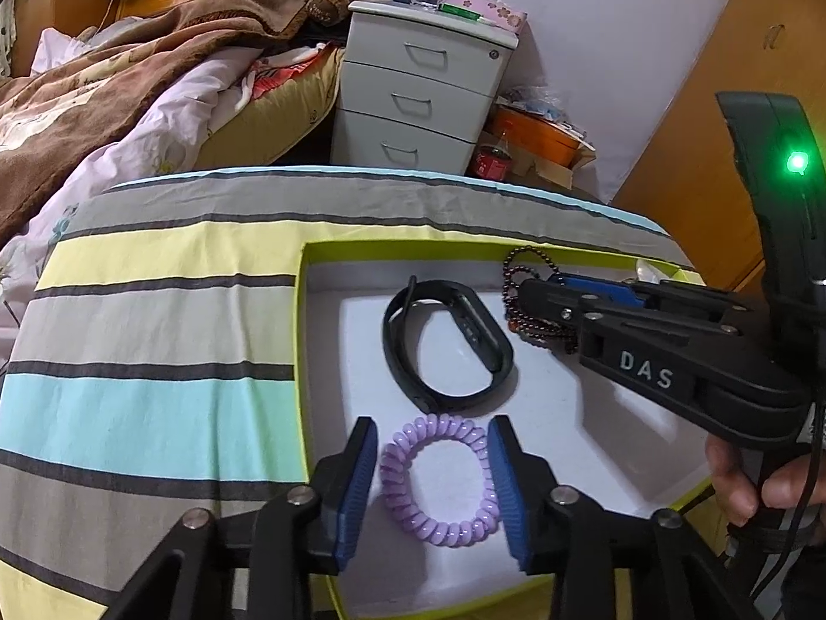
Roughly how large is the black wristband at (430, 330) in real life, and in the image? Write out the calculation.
Actual size: about 6.1 cm
Endpoints: (402, 290), (481, 402)
Size in the image = sqrt((481 - 402)^2 + (402 - 290)^2) = 137 px
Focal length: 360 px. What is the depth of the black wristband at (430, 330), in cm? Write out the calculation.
Distance from the camera = focal length * actual size / size in the image = 360 * 6.1 / 137 = 16.0 cm
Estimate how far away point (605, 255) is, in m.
0.21
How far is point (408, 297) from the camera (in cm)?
16.3
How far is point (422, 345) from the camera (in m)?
0.17
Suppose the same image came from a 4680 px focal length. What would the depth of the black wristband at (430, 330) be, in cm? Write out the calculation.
Distance from the camera = focal length * actual size / size in the image = 4680 * 6.1 / 137 = 208.4 cm
